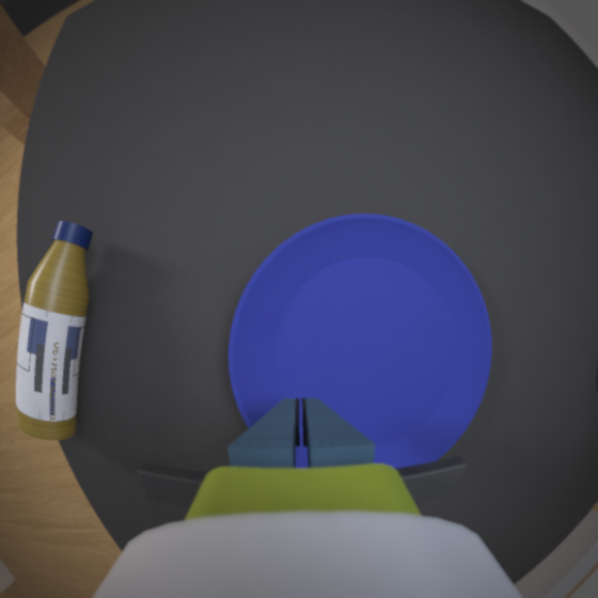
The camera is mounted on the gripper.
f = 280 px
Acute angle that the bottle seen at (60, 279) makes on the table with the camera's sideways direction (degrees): 80
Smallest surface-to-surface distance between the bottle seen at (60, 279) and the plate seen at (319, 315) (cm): 10.6
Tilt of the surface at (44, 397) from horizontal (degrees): 42
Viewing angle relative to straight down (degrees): 8
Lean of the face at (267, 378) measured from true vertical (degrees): 68
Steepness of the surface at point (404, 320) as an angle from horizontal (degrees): 0
